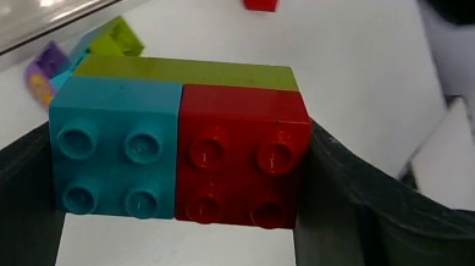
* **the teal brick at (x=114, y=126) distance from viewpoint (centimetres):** 11.2
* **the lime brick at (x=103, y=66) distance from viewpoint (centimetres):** 13.3
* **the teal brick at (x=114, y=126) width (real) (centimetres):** 2.9
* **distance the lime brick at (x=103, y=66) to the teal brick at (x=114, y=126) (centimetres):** 2.7
